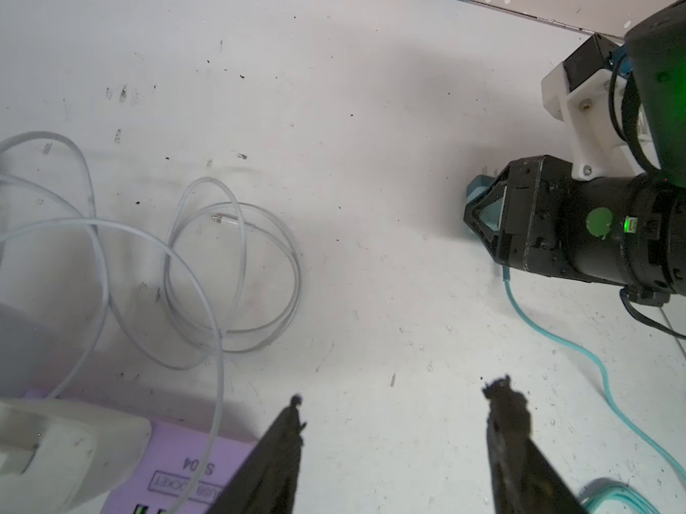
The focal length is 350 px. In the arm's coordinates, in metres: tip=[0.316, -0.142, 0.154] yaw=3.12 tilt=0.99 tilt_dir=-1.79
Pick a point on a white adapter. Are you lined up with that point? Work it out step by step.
White adapter: pixel (21, 449)
Going straight down, the gripper lands at: (321, 422)
Error right in the picture: about -0.105 m
Error up in the picture: about -0.007 m
Picture right, in the arm's axes = (cos(yaw), sin(yaw)) = (cos(3.12), sin(3.12)) = (-1.000, 0.022)
Picture up, in the arm's axes = (-sin(yaw), cos(yaw)) = (-0.022, -1.000)
Move = error right * picture right + error up * picture up = -0.105 * (-1.000, 0.022) + (-0.007) * (-0.022, -1.000) = (0.105, 0.005) m
Target = tip + move = (0.316, -0.142) + (0.105, 0.005) = (0.421, -0.137) m
Length of the move = sqrt(0.105^2 + 0.005^2) = 0.105 m
Lined up (within 0.02 m)? 0.105 >= 0.02, so no
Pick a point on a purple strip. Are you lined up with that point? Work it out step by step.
Purple strip: pixel (198, 466)
Going straight down, the gripper lands at: (321, 422)
Error right in the picture: about -0.060 m
Error up in the picture: about -0.017 m
Picture right, in the arm's axes = (cos(yaw), sin(yaw)) = (cos(3.12), sin(3.12)) = (-1.000, 0.022)
Picture up, in the arm's axes = (-sin(yaw), cos(yaw)) = (-0.022, -1.000)
Move = error right * picture right + error up * picture up = -0.060 * (-1.000, 0.022) + (-0.017) * (-0.022, -1.000) = (0.060, 0.016) m
Target = tip + move = (0.316, -0.142) + (0.060, 0.016) = (0.376, -0.126) m
Length of the move = sqrt(0.060^2 + 0.016^2) = 0.062 m
Lined up (within 0.02 m)? 0.062 >= 0.02, so no
